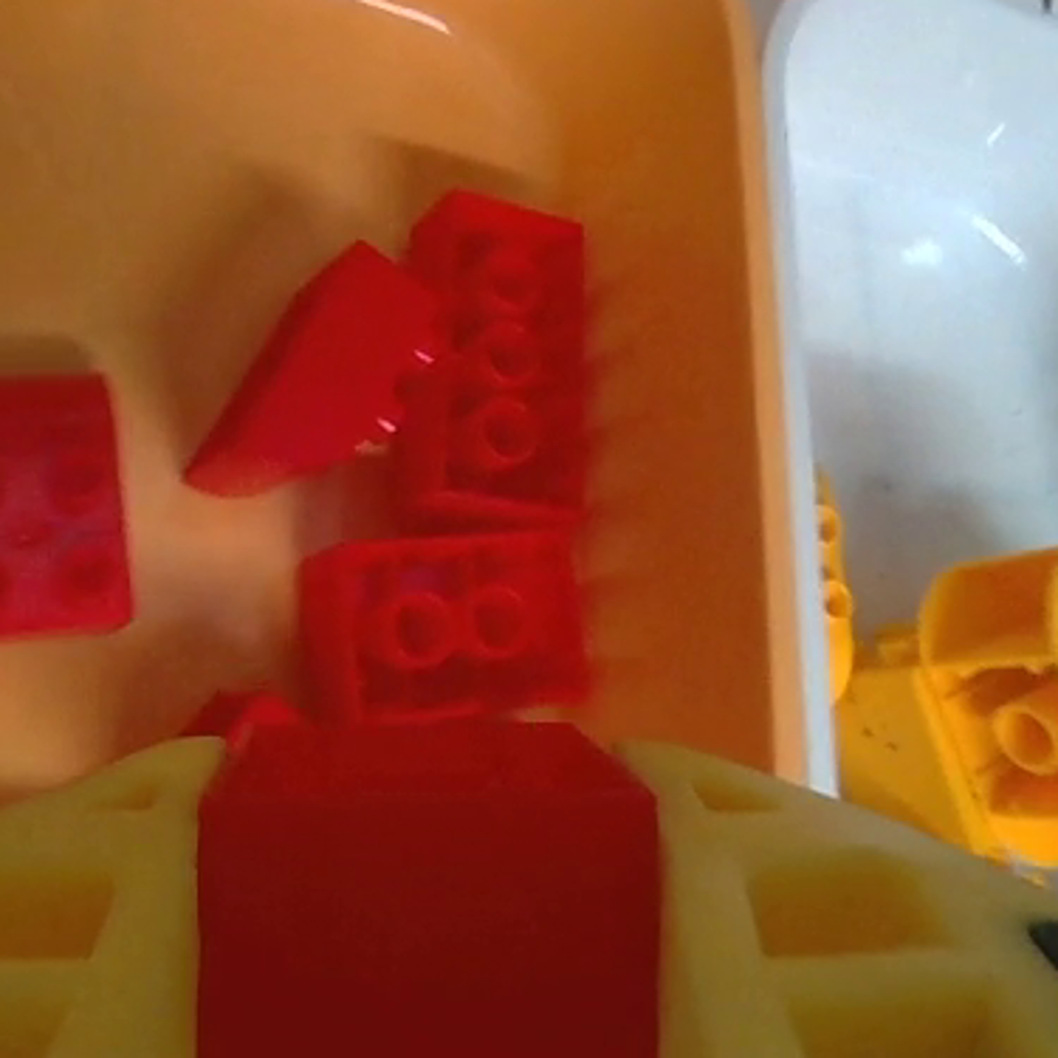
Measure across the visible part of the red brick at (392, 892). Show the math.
Actual size ~ 2.8 cm
Opposite edges: (198, 892), (661, 892)
Apparent size = 661 - 198 = 463 px
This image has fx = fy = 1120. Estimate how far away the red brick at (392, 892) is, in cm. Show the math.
Distance = focal length * actual size / apparent size = 1120 * 2.8 / 463 = 6.8 cm
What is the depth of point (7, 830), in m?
0.074
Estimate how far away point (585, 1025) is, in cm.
6.2
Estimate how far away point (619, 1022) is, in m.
0.059
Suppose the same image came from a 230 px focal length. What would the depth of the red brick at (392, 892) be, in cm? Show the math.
Distance = focal length * actual size / apparent size = 230 * 2.8 / 463 = 1.4 cm
